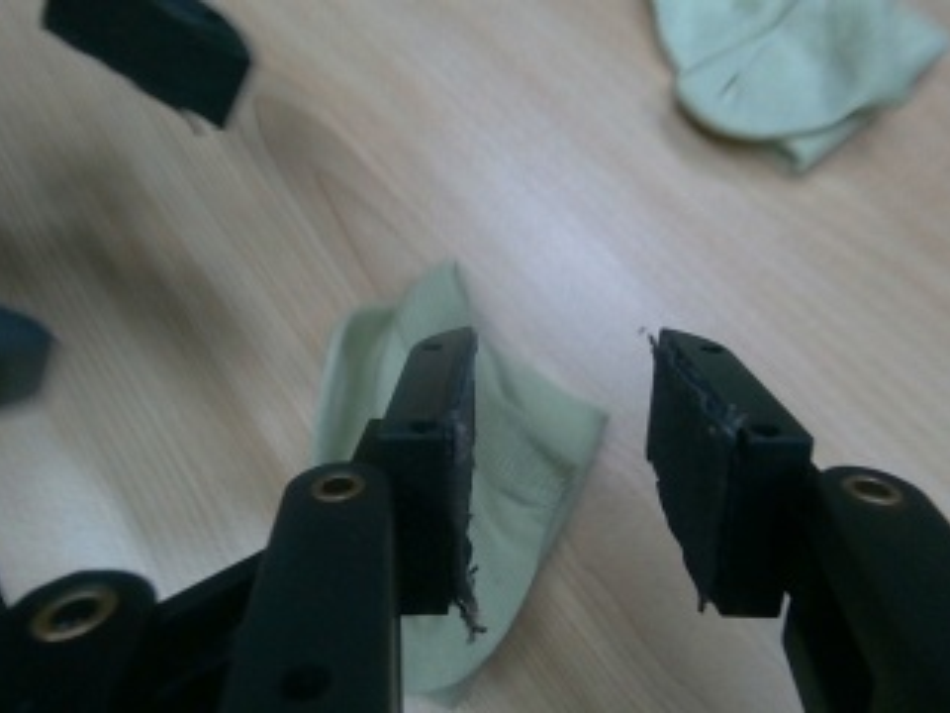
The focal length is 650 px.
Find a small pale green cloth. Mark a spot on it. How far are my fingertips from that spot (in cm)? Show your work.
Where the fingertips would meet: pixel (551, 393), depth ≈ 11.2 cm
Small pale green cloth: pixel (791, 66), depth ≈ 20.8 cm
Ahead = object depth − fingertip depth = 20.8 − 11.2 = 9.6 cm
Right of the fingertips ≈ 8.5 cm
Down from the fingertips ≈ -10.0 cm
Distance = √(ahead² + right² + down²) = √(9.6² + 8.5² + (-10.0)²) = 16.3 cm
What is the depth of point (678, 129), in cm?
21.1
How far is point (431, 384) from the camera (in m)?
0.088
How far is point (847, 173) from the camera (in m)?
0.205
